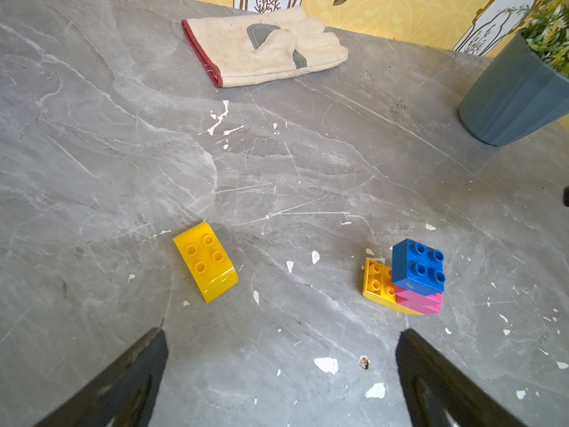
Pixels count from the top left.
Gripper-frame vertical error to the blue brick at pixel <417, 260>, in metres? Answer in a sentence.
The up/down offset of the blue brick at pixel <417, 260> from the tool axis, in the gripper frame, is 0.039m down.
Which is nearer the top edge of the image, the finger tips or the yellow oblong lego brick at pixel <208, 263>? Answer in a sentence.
The yellow oblong lego brick at pixel <208, 263> is closer to the top edge than the finger tips.
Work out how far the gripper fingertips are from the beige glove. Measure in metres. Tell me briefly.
Roughly 0.380m.
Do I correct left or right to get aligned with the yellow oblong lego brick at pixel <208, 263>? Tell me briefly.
Left, judging by the image.
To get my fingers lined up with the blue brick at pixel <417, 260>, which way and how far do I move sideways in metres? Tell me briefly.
Something like 0.116m to the right.
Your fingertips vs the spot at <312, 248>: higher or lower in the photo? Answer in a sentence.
In the photo, the fingertips appear lower than the spot at <312, 248>.
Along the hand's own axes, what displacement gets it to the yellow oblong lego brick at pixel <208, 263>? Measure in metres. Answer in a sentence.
You'd move 0.059m to the left, 0.043m down and 0.097m forward.
